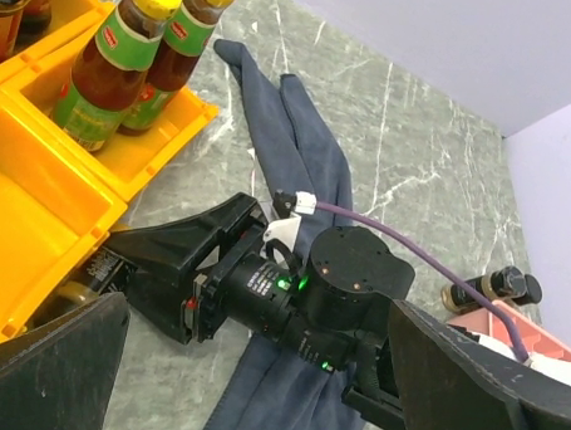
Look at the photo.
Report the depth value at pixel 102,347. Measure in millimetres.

about 126 millimetres

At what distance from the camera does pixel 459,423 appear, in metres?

about 0.090 metres

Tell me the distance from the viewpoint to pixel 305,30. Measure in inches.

about 28.9 inches

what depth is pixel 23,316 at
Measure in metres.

about 0.300 metres

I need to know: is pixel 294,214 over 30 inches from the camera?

no

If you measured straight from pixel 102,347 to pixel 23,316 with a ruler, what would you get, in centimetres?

about 21.0 centimetres

